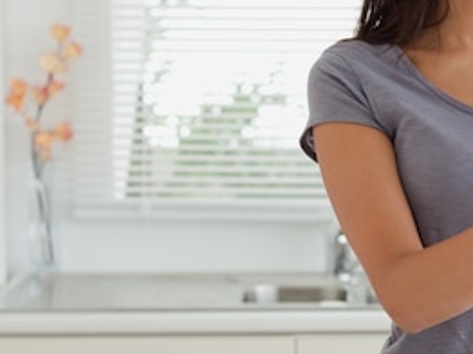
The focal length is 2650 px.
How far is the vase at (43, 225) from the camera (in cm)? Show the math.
Edges: (44, 166), (48, 272)
Actual size ≈ 18.7 cm
Apparent size = sqrt((48 - 44)^2 + (272 - 166)^2) = 106 px
Distance from the camera = focal length * actual size / apparent size = 2650 * 18.7 / 106 = 467.5 cm
